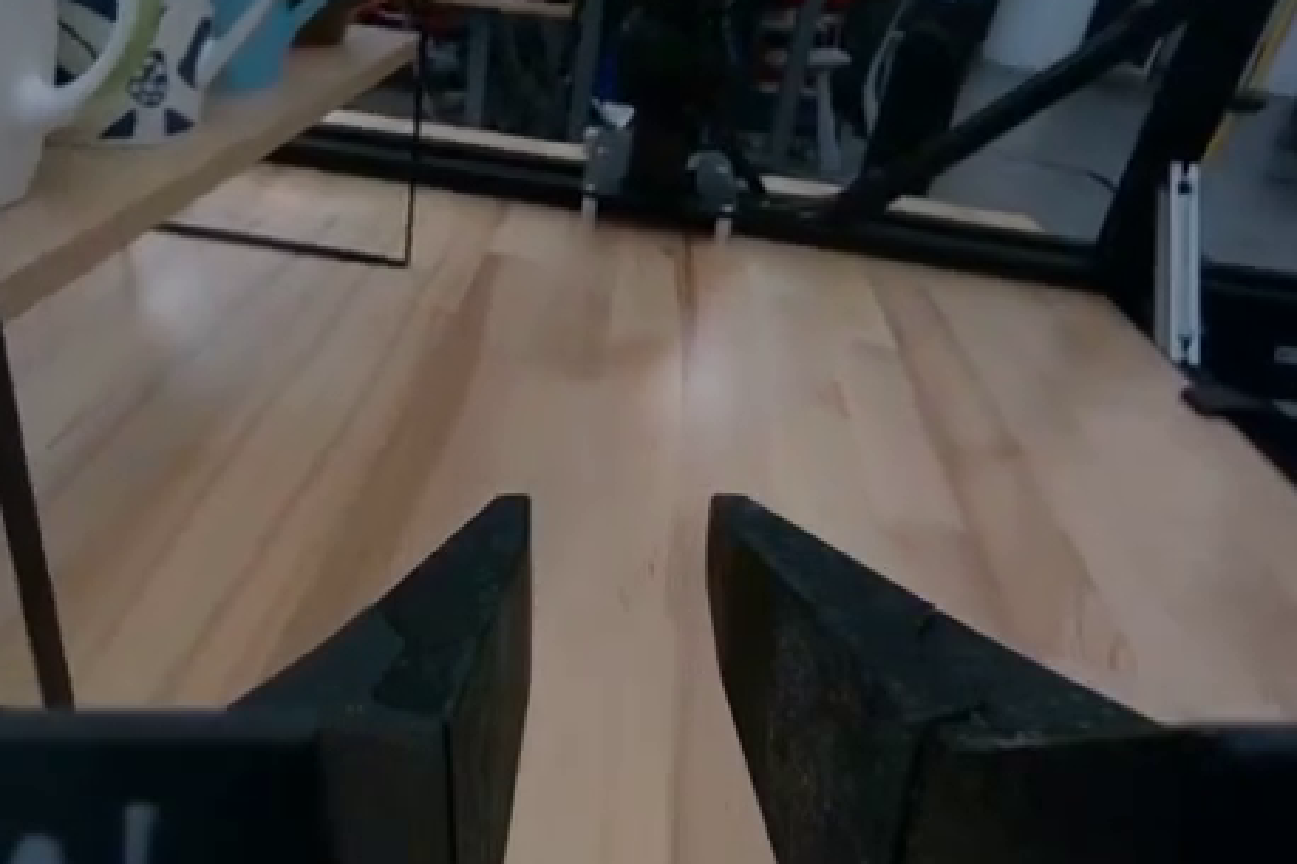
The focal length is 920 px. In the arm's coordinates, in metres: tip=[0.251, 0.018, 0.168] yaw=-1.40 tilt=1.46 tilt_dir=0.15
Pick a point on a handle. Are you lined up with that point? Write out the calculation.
Handle: at (233, 38)
Where the gripper would land if it went straight down: below the image
Gap right in the image ~ -0.124 m
Gap up in the image ~ 0.249 m
Image right, in the arm's axes = (cos(yaw), sin(yaw)) = (cos(-1.40), sin(-1.40)) = (0.170, -0.985)
Image up, in the arm's axes = (-sin(yaw), cos(yaw)) = (0.985, 0.170)
Move = gap right * image right + gap up * image up = -0.124 * (0.170, -0.985) + 0.249 * (0.985, 0.170) = (0.224, 0.164) m
Target = tip + move = (0.251, 0.018) + (0.224, 0.164) = (0.475, 0.182) m
Length of the move = sqrt(0.224**2 + 0.164**2) = 0.278 m
Lined up (within 0.02 m)? 0.278 >= 0.02, so no
